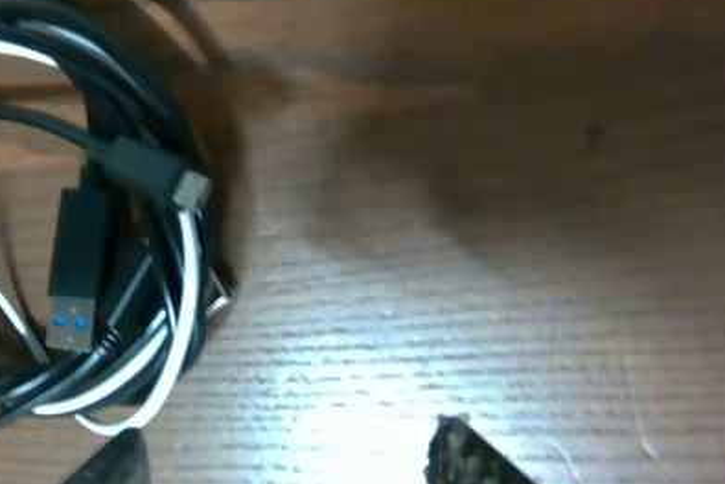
The real-world width of the black USB plug at x=83, y=219 is close to 1.3cm.
The estimate for the length of the black USB plug at x=83, y=219 is 4.4cm.
The black USB plug at x=83, y=219 sits 14.3cm from the camera.
